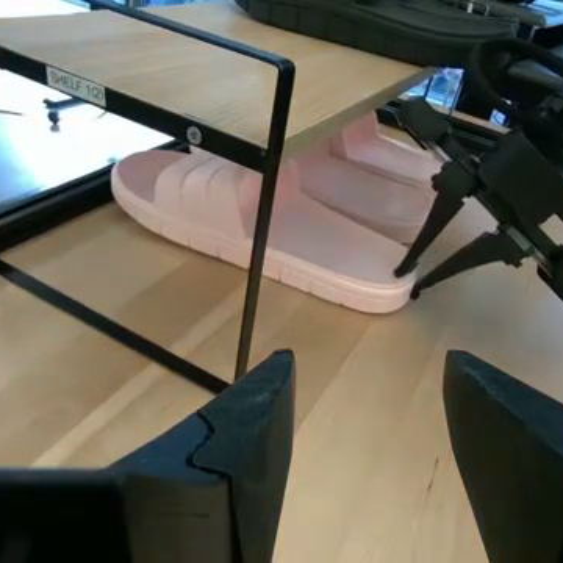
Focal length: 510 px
Operator: Reading the photo row by row from the bottom, which of the black slide located at [419, 32] or the pink slide located at [186, 194] would you reach first? Return JSON.
Robot: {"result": "the pink slide"}
Operator: Is the strip of image to the left of the black slide located at [419, 32] narrower than the strip to its right? Return JSON.
Robot: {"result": "no"}
Operator: Which would survive longer if the image were gradually cropped from the left: the pink slide located at [186, 194] or the black slide located at [419, 32]? Return JSON.
Robot: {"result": "the black slide"}
Operator: Which side of the image centre is crowded by the pink slide located at [186, 194], right or left? Return JSON.
Robot: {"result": "left"}
